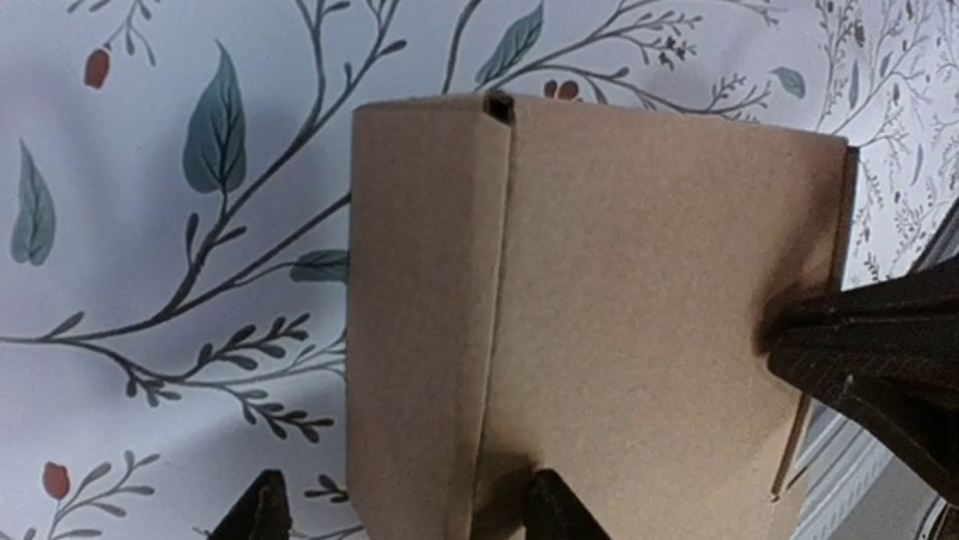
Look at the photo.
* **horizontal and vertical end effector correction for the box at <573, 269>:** right: 3 cm; up: 4 cm
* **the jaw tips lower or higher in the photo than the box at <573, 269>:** lower
